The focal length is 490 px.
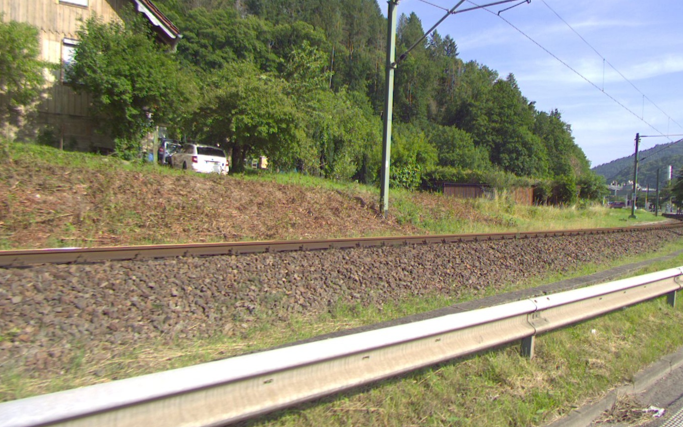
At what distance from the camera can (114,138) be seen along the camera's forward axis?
1686 centimetres

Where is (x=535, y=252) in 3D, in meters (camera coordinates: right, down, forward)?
(4.29, 0.83, 10.61)

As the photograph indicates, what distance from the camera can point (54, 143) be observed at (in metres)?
17.7

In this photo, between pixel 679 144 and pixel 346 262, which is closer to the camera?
pixel 346 262

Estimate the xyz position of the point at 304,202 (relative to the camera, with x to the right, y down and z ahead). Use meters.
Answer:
(-1.11, -0.32, 15.12)

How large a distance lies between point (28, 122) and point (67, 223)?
10.1 metres

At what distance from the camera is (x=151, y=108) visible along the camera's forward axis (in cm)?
1721

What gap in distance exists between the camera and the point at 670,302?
6618 mm

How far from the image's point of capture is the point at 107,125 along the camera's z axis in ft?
54.8

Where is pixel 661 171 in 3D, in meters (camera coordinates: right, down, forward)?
(49.07, -6.10, 72.83)

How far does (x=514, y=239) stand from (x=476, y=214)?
9.59 metres

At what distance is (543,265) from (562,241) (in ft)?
9.17

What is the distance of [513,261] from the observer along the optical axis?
31.4 ft

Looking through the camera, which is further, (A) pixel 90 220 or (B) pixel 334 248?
(A) pixel 90 220

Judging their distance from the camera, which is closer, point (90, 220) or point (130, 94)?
point (90, 220)

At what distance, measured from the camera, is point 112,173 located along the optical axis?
42.0 feet

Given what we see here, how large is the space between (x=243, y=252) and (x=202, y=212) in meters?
5.14

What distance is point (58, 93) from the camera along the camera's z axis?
17.7 meters

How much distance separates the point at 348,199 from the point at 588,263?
8039 mm

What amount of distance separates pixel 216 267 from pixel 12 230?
6.21m

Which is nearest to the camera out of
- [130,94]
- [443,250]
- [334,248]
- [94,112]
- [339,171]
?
[334,248]

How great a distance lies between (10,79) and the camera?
51.5ft

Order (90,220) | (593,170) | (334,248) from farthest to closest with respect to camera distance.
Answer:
1. (593,170)
2. (90,220)
3. (334,248)
